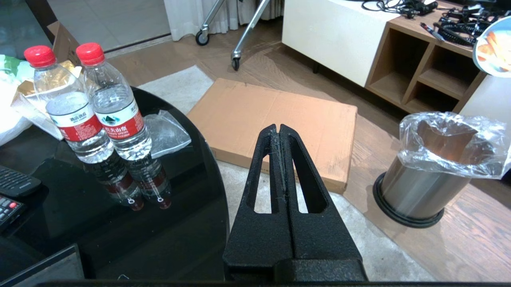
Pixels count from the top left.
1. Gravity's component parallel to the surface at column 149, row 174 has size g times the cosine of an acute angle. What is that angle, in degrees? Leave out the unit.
86
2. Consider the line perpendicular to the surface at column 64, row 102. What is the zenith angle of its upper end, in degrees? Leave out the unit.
78
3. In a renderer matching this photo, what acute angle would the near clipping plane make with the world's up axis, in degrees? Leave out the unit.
44
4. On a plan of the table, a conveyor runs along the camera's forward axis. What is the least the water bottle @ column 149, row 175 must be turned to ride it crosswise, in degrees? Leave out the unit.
51
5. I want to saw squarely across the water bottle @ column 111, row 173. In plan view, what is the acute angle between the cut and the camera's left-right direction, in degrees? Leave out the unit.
46
